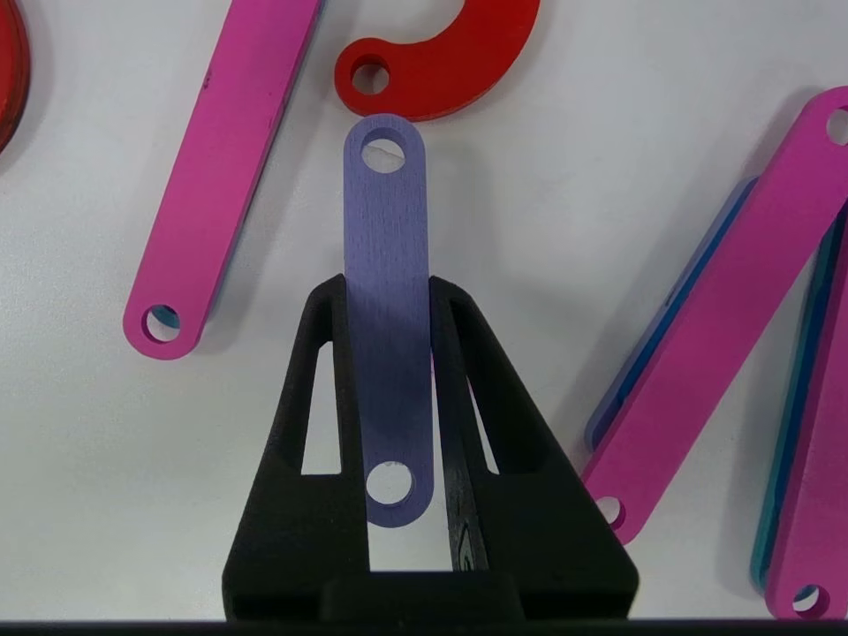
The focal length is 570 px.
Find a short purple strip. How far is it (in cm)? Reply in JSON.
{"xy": [385, 264], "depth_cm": 12.1}
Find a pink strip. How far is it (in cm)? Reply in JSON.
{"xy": [226, 168], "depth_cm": 14.2}
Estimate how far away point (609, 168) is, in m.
0.152
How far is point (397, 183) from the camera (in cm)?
12.0
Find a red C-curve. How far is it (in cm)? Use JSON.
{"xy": [442, 64], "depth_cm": 14.2}
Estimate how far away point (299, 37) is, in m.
0.139
